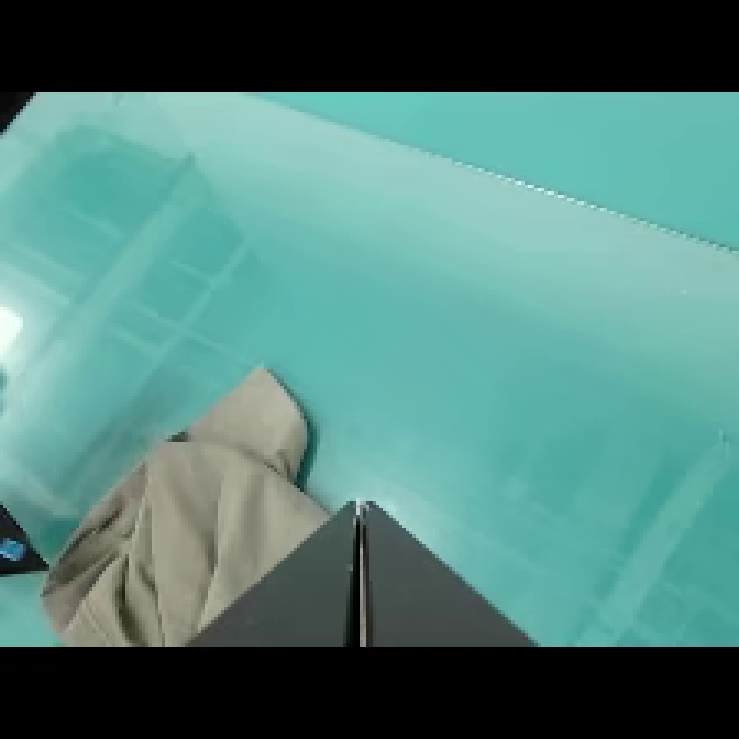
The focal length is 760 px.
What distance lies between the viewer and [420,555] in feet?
0.454

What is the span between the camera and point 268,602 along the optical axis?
0.382 ft

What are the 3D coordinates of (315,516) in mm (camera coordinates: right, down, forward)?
(-4, 82, 586)

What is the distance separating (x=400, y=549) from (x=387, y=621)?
26 mm

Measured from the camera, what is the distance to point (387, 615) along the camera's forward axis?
0.390 ft

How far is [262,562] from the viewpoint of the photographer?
1.899 feet

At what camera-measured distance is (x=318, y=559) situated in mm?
133

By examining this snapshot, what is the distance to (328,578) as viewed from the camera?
126 mm

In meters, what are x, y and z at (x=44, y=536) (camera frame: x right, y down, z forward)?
(-0.245, 0.112, 0.672)

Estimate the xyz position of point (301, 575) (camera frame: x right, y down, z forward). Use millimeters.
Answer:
(-3, 28, 128)

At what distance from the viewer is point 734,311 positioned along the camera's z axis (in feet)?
1.889

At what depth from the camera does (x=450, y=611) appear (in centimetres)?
11.5

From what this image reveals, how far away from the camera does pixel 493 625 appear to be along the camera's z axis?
112mm
